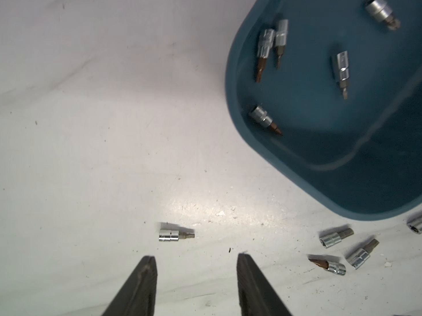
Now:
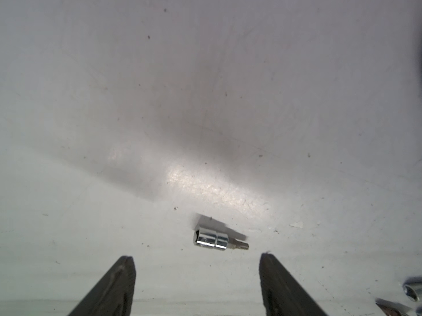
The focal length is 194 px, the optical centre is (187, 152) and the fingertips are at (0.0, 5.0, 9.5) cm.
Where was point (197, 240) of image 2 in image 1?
[159, 237]
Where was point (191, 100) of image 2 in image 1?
[133, 161]
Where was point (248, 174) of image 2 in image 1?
[177, 190]
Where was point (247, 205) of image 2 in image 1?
[184, 209]
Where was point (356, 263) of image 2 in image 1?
[274, 230]
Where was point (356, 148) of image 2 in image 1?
[229, 160]
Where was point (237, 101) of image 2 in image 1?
[155, 155]
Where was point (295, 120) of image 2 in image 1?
[189, 155]
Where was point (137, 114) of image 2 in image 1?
[109, 176]
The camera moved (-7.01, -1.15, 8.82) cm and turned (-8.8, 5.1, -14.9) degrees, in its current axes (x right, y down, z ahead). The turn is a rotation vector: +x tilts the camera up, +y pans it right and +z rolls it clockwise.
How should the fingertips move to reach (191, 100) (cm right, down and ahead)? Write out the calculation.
Same point in image 1: (133, 161)
Lens distortion: small
Without the rotation = (133, 161) rotated by (8.8, -5.1, 14.9) degrees = (117, 114)
Shift in x = 117 − 191 = -74 px
Pixels from centre = 117 − 187 = -70 px
Depth = (focal length × move right − pixels from centre × move ahead) ÷ shift = (194 × (-7.01) − (-70) × 8.82) ÷ (-74) = (-1359.94 − (-617.4)) ÷ (-74) = -742.54 ÷ (-74) = 10.0 cm
Right of the camera ≈ 0.2 cm
Down from the camera ≈ -2.5 cm
Offset = (right, down, depth) − fingertips = (0.2, -2.5, 10.0) − (0.0, 5.0, 9.5) = (0.2, -7.5, 0.5) cm
Would the fingertips close on that exact spot? no
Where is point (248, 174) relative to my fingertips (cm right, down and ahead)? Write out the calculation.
Same point in image 1: (177, 190)
Lens distortion: small
Without the rotation = (177, 190) rotated by (8.8, -5.1, 14.9) degrees = (154, 154)
Shift in x = 154 − 248 = -94 px
Pixels from centre = 154 − 187 = -33 px
Depth = (focal length × move right − pixels from centre × move ahead) ÷ shift = (194 × (-7.01) − (-33) × 8.82) ÷ (-94) = (-1359.94 − (-291.06)) ÷ (-94) = -1068.88 ÷ (-94) = 11.4 cm
Right of the camera = (x − centre x) × depth ÷ focal length = (248 − 187) × 11.4 ÷ 194 = 3.6 cm
Down from the camera = (y − centre y) × depth ÷ focal length = (174 − 152) × 11.4 ÷ 194 = 1.3 cm
Offset = (right, down, depth) − fingertips = (3.6, 1.3, 11.4) − (0.0, 5.0, 9.5) = (3.6, -3.7, 1.9) cm
Would the fingertips close on that exact spot? no
